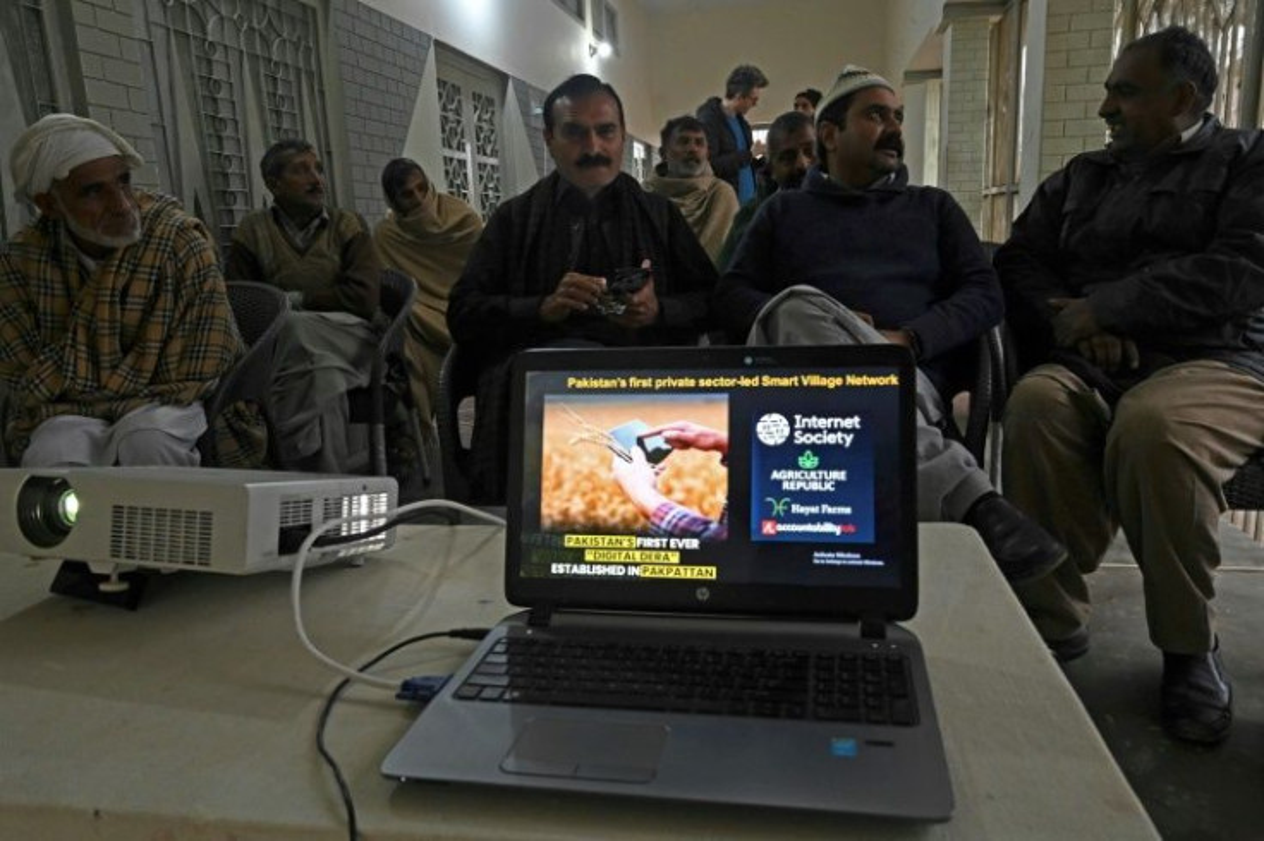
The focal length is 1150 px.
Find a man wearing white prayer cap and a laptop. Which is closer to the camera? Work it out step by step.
Man wearing white prayer cap: pixel (881, 297), depth ≈ 209.0 cm
Laptop: pixel (701, 587), depth ≈ 98.8 cm
Depths: 98.8 < 209.0
Closer to the camera: laptop
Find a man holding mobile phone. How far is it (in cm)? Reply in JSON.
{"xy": [572, 266], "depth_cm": 223.3}
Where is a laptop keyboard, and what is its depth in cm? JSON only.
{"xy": [699, 678], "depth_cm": 89.3}
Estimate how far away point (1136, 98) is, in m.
1.986
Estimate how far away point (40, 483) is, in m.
1.086
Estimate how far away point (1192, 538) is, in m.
1.659
